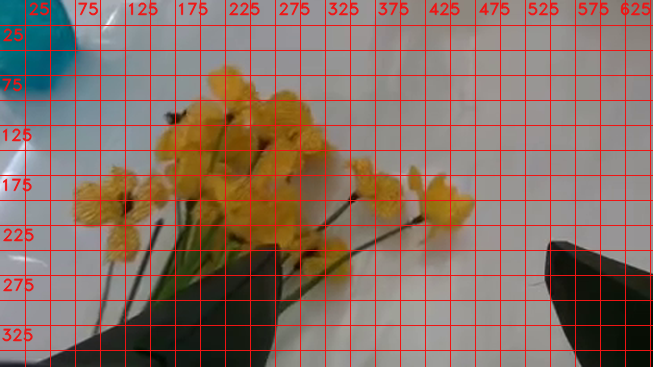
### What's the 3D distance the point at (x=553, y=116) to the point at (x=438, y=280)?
Estimated: 0.100m.

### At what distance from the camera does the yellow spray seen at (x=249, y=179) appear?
The yellow spray seen at (x=249, y=179) sits about 0.160m away.

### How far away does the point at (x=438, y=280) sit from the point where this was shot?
That's 0.181m.

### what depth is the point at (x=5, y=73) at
About 0.272m.

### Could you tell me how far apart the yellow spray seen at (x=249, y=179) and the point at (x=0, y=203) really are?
Somewhere around 0.171m.

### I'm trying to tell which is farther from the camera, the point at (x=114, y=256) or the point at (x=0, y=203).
Farther: the point at (x=0, y=203)

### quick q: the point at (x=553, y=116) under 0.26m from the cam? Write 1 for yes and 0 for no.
1

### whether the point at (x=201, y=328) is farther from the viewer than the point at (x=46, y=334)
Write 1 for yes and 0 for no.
0

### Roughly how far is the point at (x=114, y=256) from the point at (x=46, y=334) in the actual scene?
Roughly 0.073m.

